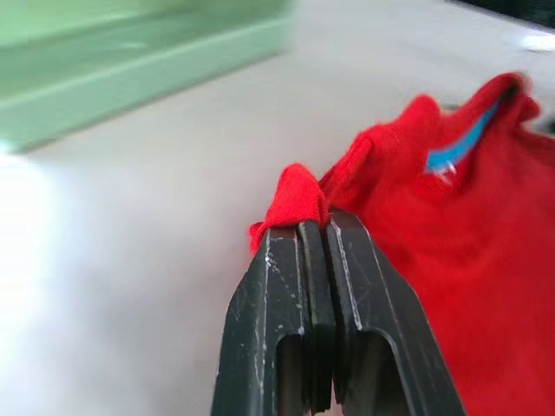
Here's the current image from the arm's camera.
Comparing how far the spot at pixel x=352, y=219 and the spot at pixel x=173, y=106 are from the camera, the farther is the spot at pixel x=173, y=106.
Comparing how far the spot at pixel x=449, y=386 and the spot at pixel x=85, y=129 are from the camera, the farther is the spot at pixel x=85, y=129.
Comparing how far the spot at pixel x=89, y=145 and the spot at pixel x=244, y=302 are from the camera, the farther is the spot at pixel x=89, y=145.
